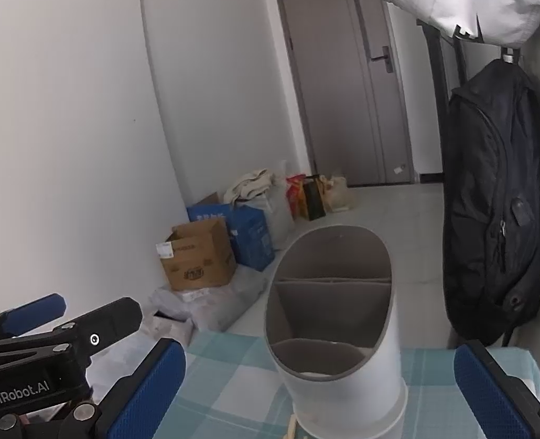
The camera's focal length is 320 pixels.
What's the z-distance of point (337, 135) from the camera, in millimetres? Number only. 2533
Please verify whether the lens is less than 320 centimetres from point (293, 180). yes
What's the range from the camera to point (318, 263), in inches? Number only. 11.5
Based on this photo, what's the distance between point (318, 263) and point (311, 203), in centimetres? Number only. 177.8
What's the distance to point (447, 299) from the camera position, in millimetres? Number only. 488
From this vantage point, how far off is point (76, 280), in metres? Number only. 0.981
